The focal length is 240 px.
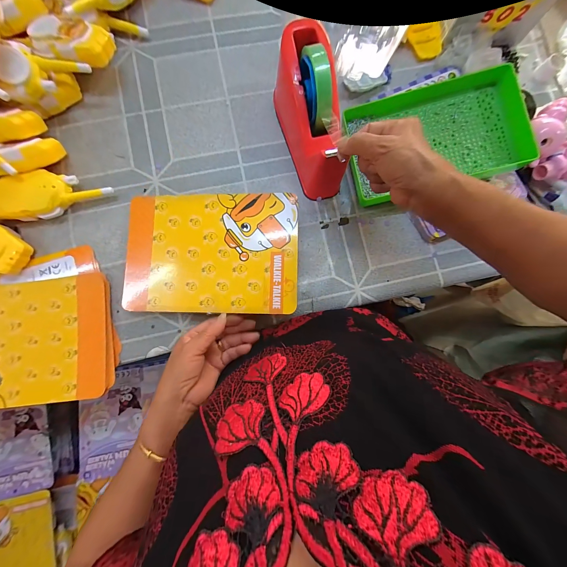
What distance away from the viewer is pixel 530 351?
0.48m

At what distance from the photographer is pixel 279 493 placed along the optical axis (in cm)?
15.8

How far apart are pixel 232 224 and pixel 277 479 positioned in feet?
0.95

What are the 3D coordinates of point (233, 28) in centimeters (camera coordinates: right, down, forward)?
(-8.5, -43.6, 41.6)

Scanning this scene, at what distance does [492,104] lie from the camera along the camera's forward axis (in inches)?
14.78

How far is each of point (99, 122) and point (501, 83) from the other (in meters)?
0.62

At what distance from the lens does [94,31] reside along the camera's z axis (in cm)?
34.1

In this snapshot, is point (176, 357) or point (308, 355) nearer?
point (308, 355)

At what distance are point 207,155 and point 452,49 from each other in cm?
45.1

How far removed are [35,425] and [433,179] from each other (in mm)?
954

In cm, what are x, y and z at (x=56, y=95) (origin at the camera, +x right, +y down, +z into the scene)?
(-34.0, -28.1, 36.4)

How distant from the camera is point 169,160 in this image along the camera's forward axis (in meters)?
0.39

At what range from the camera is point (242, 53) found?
415mm

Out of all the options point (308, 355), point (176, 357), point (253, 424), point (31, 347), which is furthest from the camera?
point (31, 347)

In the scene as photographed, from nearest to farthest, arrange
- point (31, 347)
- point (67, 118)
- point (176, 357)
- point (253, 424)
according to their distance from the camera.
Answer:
point (253, 424) → point (176, 357) → point (31, 347) → point (67, 118)

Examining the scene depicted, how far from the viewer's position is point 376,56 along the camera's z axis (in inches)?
15.88

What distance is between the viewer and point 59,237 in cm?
37.1

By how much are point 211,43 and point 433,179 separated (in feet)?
1.46

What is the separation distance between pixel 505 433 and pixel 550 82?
63.2cm

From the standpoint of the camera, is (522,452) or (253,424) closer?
(522,452)

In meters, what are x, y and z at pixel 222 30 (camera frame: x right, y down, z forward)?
(-0.103, -0.431, 0.414)

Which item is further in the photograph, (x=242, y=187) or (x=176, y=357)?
(x=242, y=187)

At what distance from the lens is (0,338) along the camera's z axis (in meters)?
0.35
